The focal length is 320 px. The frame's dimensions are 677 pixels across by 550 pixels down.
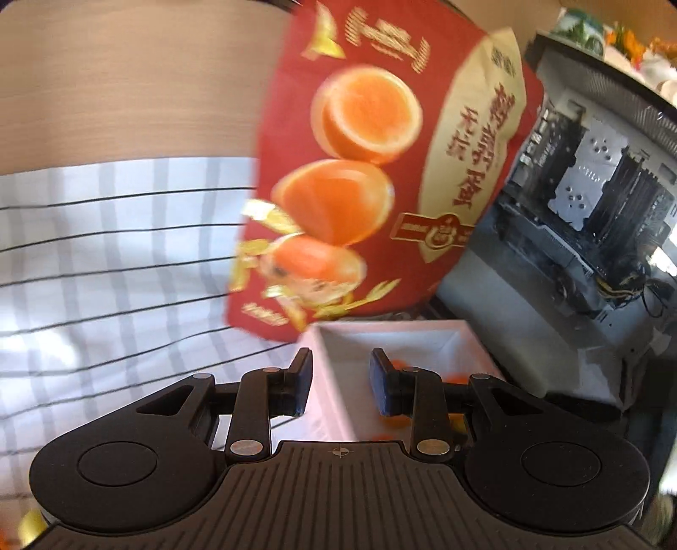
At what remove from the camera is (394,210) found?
0.251 meters

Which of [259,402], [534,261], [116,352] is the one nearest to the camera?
[259,402]

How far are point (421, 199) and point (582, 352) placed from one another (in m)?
0.271

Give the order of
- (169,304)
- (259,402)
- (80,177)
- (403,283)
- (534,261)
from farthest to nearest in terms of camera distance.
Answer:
(534,261) → (403,283) → (169,304) → (80,177) → (259,402)

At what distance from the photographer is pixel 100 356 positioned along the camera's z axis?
0.660 feet

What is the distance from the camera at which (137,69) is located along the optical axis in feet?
0.516

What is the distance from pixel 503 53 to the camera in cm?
20.5

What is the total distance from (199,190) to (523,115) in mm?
324

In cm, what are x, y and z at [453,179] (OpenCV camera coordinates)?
(10.0, -8.7, 25.5)

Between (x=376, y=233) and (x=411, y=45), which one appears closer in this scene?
(x=411, y=45)

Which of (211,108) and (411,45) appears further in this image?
(211,108)

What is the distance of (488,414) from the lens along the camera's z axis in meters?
0.070

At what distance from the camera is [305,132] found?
0.199 m

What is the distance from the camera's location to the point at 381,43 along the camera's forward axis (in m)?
0.171

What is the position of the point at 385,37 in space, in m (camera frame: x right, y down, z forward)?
(0.032, -0.166, 0.169)

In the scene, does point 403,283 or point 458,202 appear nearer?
point 458,202

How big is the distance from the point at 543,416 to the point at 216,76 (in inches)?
11.05

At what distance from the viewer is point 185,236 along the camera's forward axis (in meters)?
0.275

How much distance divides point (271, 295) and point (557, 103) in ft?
1.636

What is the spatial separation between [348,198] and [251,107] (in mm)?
119

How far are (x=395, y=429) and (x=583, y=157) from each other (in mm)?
353

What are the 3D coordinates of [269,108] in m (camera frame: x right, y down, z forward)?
(-0.047, -0.114, 0.187)

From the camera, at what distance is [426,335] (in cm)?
33.7
